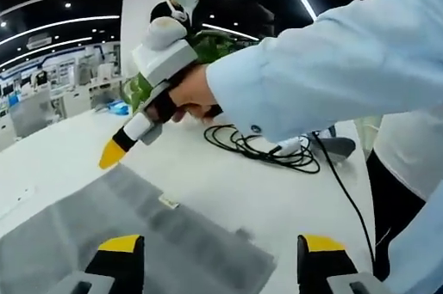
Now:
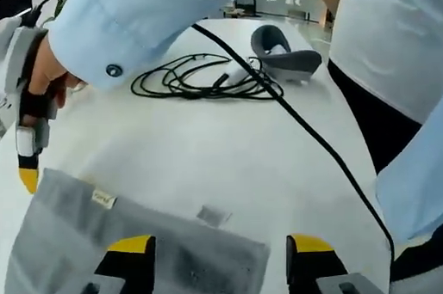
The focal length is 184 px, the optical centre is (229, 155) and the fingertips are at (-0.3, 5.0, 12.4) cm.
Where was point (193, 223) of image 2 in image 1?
[232, 235]
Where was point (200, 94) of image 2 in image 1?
[257, 156]
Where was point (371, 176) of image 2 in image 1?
[373, 241]
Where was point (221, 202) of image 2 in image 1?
[257, 227]
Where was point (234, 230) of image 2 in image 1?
[258, 245]
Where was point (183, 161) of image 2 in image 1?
[236, 196]
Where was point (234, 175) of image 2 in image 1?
[269, 215]
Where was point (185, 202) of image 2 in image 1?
[230, 221]
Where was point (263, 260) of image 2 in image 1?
[271, 268]
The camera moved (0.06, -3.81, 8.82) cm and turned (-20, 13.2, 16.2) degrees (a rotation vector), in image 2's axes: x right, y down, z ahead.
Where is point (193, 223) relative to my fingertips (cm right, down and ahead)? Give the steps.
In image 1: (232, 235)
Lens distortion: small
Without the rotation = (232, 235) rotated by (20, -13.2, -16.2) degrees = (203, 169)
Parallax in y = 169 − 223 = -54 px
Pixels from centre = 169 − 155 = 14 px
Depth = (focal length × move down − pixels from centre × move ahead) / parallax = (184 × (-3.81) − 14 × 8.82) / (-54) = (-701.04 − 123.48) / (-54) = -824.52 / (-54) = 15.3 cm
Right of the camera ≈ -3.2 cm
Down from the camera ≈ 6.1 cm
Offset = (right, down, depth) − fingertips = (-3.2, 6.1, 15.3) − (-0.3, 5.0, 12.4) = (-2.9, 1.1, 2.9) cm
Between the fingers? no
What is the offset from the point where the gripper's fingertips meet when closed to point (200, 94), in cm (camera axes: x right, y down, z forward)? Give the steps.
In image 1: (257, 156)
Lens distortion: small
Without the rotation = (257, 156) rotated by (20, -13.2, -16.2) degrees = (205, 88)
Parallax in y = 88 − 94 = -6 px, too small to triangulate
Depth ≈ 29.0 cm
Right of the camera ≈ -4.8 cm
Down from the camera ≈ -10.0 cm
Offset = (right, down, depth) − fingertips = (-4.8, -10.0, 29.0) − (-0.3, 5.0, 12.4) = (-4.5, -15.0, 16.6) cm
Between the fingers? no
